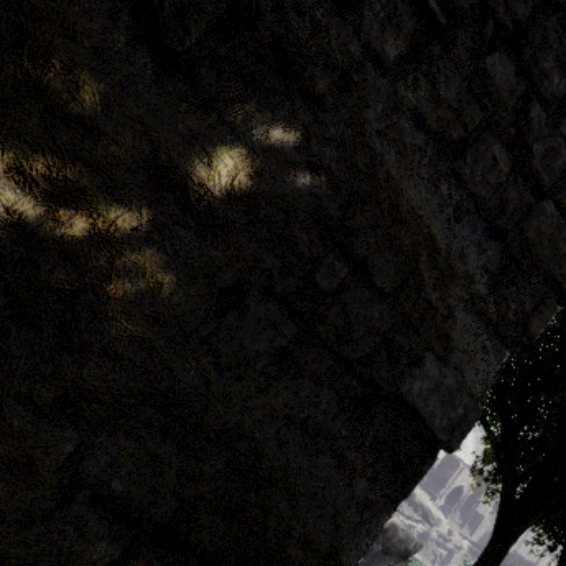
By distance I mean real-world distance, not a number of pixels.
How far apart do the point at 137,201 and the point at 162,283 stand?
1.24ft

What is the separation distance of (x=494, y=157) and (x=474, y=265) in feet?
2.22

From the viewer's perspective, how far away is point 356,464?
3.03 meters

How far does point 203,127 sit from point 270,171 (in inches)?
14.3

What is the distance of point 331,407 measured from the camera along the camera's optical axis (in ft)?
9.59

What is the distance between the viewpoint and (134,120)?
7.75ft

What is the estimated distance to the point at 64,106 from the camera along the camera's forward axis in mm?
2271

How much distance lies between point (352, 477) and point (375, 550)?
91.9ft

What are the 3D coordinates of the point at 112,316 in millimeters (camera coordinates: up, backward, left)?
(-146, -2458, 721)

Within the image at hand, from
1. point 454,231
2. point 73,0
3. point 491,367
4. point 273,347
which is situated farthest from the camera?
point 491,367

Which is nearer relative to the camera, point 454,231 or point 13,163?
point 13,163

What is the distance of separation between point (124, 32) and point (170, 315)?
1.21m

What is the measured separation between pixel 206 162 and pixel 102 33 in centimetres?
63

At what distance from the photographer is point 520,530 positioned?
8.02m

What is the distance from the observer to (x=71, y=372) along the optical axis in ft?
8.00

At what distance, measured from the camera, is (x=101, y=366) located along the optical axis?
2.47 metres

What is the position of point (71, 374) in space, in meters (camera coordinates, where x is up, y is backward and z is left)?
(-0.39, -2.44, 0.88)

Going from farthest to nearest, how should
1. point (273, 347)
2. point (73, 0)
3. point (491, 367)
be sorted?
point (491, 367) > point (273, 347) > point (73, 0)

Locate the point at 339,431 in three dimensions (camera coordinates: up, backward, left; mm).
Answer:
(-836, -2955, -332)

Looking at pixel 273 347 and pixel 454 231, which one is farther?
pixel 454 231

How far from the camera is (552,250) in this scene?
3.27 m

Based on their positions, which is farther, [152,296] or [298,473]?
[298,473]

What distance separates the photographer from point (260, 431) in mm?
2789
